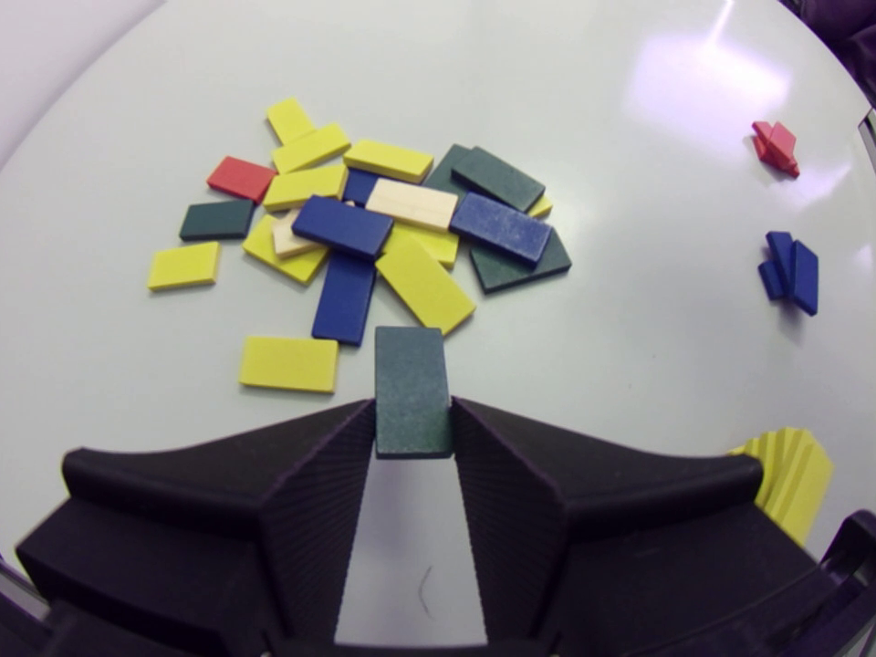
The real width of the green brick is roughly 2.3 centimetres.
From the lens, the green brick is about 12.9 centimetres away.
